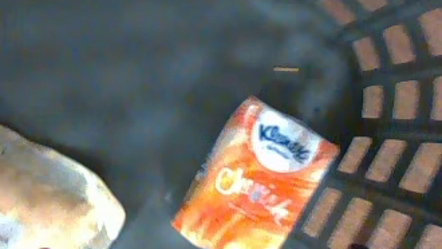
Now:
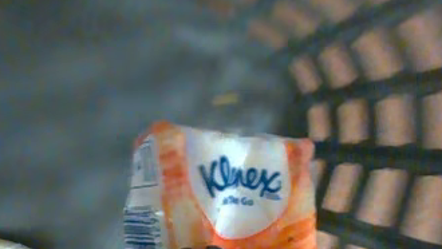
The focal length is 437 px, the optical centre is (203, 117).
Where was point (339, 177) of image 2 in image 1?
[384, 152]
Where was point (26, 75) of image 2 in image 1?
[113, 16]
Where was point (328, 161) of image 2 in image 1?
[376, 137]
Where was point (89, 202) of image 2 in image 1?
[148, 138]
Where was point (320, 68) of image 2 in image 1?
[382, 48]
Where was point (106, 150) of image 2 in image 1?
[171, 95]
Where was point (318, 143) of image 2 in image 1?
[369, 121]
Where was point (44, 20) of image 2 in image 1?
out of view
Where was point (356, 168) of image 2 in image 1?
[402, 143]
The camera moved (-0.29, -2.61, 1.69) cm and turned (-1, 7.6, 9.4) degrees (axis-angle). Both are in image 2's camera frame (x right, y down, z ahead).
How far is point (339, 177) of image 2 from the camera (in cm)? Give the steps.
Same point in image 1: (384, 152)
Lens distortion: small
Corrected for the turn = (384, 152) rotated by (1, -7.6, -9.4) degrees = (322, 119)
Parallax in y = 119 - 177 = -58 px
Pixels from centre = 119 - 117 = 2 px
Depth = (focal length · move down - pixels from centre · move ahead) / parallax = (437 · (-2.61) - 2 · 1.69) / (-58) = (-1140.57 - 3.38) / (-58) = -1143.95 / (-58) = 19.7 cm
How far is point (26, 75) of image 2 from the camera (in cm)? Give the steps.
Same point in image 1: (113, 16)
Lens distortion: small
Corrected for the turn = (113, 16) rotated by (1, -7.6, -9.4) degrees = (33, 25)
Parallax in y = 25 - 75 = -50 px
Pixels from centre = 25 - 117 = -92 px
Depth = (focal length · move down - pixels from centre · move ahead) / parallax = (437 · (-2.61) - (-92) · 1.69) / (-50) = (-1140.57 - (-155.48)) / (-50) = -985.09 / (-50) = 19.7 cm
